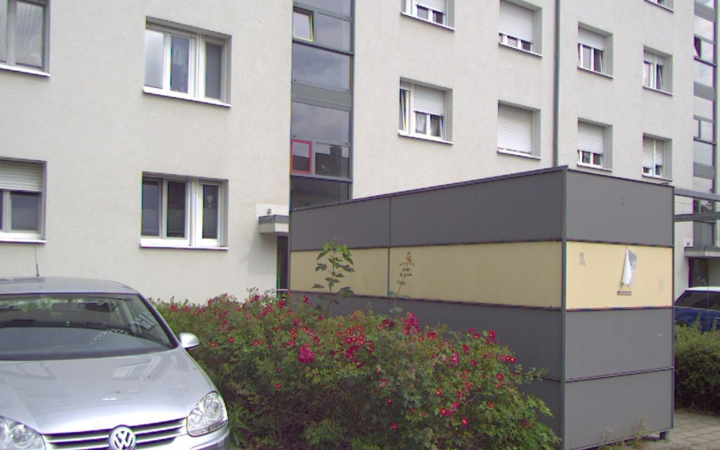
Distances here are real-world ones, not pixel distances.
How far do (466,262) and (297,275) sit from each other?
10.2 feet

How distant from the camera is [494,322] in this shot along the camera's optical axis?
555cm

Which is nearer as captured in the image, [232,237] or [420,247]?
[420,247]

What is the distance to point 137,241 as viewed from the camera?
1115cm

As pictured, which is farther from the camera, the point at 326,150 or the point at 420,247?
the point at 326,150

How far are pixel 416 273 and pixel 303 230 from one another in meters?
2.28

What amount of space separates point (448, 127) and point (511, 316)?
11126 millimetres

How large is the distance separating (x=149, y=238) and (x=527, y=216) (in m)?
8.33

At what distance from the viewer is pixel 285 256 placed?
8611 millimetres

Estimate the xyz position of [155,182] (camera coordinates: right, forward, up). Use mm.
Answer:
(-3997, 11835, 805)

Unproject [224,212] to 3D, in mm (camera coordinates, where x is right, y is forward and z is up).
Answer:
(-2724, 12279, 249)

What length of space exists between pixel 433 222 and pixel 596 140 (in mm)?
15560

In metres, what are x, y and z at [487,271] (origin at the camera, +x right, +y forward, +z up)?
(1.14, 5.64, -0.40)

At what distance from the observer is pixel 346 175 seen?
14064 mm

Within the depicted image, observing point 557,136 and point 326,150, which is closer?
point 326,150

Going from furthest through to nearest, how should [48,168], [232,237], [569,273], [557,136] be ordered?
[557,136], [232,237], [48,168], [569,273]

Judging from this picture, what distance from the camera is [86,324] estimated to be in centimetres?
614

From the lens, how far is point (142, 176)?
11.6m

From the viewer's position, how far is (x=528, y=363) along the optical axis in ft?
17.1

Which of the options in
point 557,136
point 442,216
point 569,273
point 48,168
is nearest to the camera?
point 569,273

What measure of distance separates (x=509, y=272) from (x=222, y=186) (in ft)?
26.6

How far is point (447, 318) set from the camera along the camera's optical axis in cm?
599

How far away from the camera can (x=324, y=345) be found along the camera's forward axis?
503 centimetres
